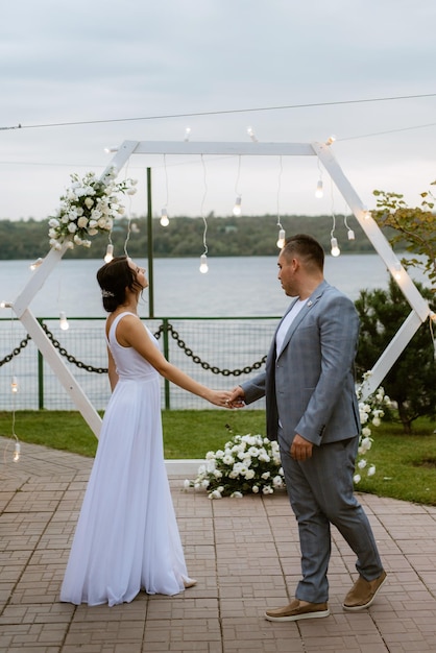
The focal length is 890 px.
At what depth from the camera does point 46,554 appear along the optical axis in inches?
223

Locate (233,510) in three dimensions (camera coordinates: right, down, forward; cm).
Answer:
(11, 137, 662)

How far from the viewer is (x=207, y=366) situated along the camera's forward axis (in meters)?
10.9

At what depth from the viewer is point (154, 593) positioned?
4.89 metres

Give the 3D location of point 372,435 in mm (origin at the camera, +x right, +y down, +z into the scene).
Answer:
(1732, 1219, 9977)

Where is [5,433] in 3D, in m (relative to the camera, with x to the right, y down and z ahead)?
(-2.48, 1.25, 10.43)

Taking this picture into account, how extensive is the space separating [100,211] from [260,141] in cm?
142

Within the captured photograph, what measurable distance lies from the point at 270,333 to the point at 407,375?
5817mm

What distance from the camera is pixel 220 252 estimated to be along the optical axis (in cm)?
1786

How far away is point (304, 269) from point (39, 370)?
836 centimetres

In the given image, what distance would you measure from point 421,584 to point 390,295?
5.56 meters

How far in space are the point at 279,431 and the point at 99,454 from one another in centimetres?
100

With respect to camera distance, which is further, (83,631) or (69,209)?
(69,209)

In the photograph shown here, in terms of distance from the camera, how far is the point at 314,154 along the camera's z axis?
288 inches

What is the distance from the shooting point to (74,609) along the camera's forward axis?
4.70 meters

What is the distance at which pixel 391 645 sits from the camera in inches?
165

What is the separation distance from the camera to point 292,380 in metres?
4.43

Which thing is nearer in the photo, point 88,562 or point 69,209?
point 88,562

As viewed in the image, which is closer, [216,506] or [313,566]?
[313,566]

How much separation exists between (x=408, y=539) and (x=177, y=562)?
1.72m

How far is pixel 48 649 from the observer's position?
13.7 ft
